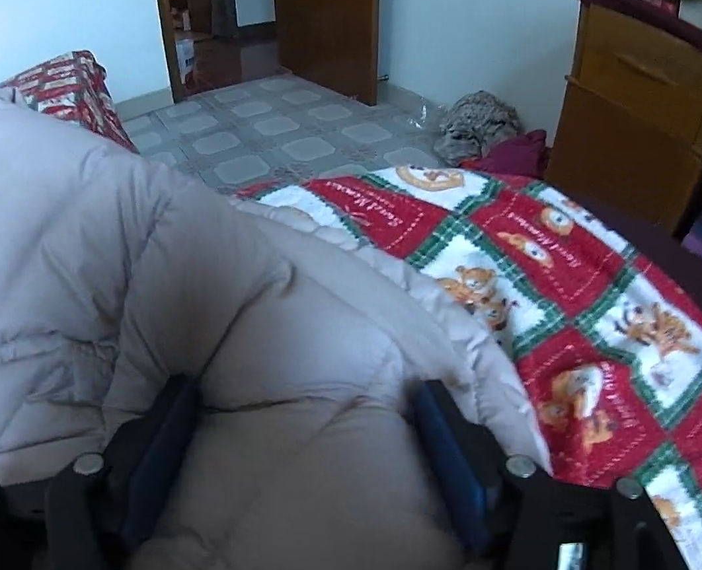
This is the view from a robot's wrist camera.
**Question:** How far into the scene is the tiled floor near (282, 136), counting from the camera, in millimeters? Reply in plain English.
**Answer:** In this image, the depth of the tiled floor near (282, 136) is roughly 1663 mm.

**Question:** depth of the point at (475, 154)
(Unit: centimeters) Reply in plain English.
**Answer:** The point at (475, 154) lies at roughly 134.7 cm from the camera.

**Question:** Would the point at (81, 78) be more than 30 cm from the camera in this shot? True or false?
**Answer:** True

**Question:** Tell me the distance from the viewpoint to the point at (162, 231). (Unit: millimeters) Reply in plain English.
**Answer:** In this image, the depth of the point at (162, 231) is roughly 99 mm.

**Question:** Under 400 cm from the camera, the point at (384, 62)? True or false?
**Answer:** True

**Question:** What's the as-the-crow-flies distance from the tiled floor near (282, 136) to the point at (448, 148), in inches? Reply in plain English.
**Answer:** The vector from the tiled floor near (282, 136) to the point at (448, 148) has a length of 28.0 in.

